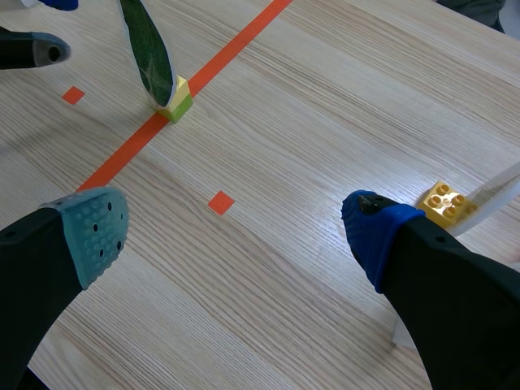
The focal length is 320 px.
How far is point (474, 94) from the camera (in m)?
0.37
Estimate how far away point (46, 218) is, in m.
0.08
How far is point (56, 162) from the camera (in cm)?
32.9
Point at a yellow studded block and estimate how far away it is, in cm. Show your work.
Pixel: (181, 103)
Edge pixels: (168, 118), (188, 84)
Apparent size = sqrt((188 - 168)^2 + (118 - 84)^2) = 39 px
Actual size: about 4.1 cm
Distance = focal length * actual size / apparent size = 320 * 4.1 / 39 = 33.6 cm
